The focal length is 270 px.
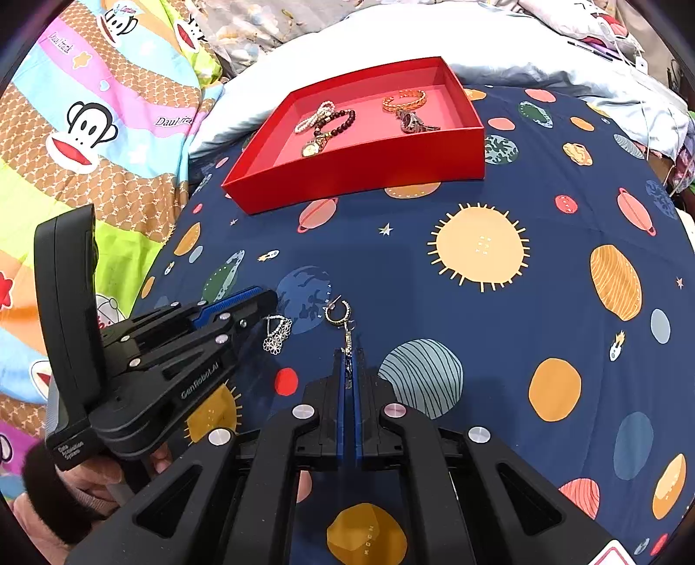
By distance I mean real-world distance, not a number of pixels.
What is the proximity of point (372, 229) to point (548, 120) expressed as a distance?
0.261 m

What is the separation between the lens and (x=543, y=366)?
0.383 feet

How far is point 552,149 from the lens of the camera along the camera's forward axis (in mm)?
177

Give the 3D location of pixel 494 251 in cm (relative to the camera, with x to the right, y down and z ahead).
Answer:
(9.6, -2.7, 15.7)

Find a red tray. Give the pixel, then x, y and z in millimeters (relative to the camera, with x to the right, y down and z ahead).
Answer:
[361,174], at (10, -97, 206)

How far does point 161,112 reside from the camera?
459 mm

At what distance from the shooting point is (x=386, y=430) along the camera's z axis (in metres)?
0.074

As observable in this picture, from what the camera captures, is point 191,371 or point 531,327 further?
point 531,327

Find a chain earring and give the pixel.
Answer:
[348, 343]

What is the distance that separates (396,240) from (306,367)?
0.108 m

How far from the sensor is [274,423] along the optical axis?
0.234 ft

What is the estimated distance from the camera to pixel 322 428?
0.075 meters

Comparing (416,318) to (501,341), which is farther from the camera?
(416,318)

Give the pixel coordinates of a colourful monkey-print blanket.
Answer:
(87, 144)

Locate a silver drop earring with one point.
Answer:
(276,333)

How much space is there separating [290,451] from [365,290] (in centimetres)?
12.9

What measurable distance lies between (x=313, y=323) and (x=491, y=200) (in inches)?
6.36

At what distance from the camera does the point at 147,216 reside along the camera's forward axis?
0.387 metres

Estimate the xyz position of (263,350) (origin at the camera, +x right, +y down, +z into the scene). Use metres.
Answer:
(-0.063, 0.042, 0.188)

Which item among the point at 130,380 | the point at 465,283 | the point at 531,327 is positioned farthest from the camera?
the point at 465,283

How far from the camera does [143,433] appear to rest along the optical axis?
0.241 feet

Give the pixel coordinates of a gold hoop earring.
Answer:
[338, 312]
